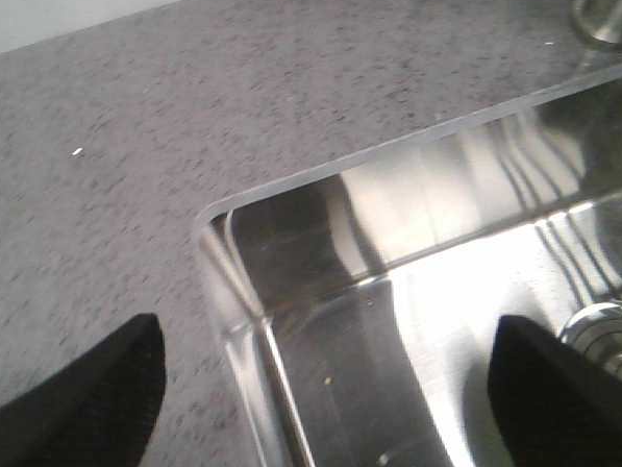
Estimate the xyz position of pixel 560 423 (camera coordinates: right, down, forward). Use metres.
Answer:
(0.042, 0.032, 0.089)

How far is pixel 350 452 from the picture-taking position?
41.6cm

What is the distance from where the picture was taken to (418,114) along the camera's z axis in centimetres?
32.3

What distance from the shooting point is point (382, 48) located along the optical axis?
349 millimetres

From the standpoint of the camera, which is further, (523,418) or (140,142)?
(140,142)

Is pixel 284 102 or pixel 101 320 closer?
pixel 101 320

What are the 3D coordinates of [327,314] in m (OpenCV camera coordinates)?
(0.015, 0.074, 0.471)

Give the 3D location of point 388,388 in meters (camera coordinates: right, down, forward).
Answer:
(0.065, 0.131, 0.443)

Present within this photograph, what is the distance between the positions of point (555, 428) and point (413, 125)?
25.1cm

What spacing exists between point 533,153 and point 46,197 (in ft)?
1.085

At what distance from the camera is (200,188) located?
0.998 feet

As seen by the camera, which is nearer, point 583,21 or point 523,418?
point 523,418

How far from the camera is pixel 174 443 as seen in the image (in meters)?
0.242

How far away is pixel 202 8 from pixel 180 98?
83 mm

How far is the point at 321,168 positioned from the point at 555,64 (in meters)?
0.171

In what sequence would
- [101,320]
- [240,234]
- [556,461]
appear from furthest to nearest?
[240,234] → [101,320] → [556,461]

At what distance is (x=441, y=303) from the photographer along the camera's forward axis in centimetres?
47.7

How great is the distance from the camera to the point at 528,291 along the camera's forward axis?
0.488m

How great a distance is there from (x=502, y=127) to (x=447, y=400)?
0.236 metres

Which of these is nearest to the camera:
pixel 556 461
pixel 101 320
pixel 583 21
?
pixel 556 461

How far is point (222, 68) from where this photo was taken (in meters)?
0.345

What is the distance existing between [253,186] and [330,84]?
0.090 metres

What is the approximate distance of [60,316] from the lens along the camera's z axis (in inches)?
10.67
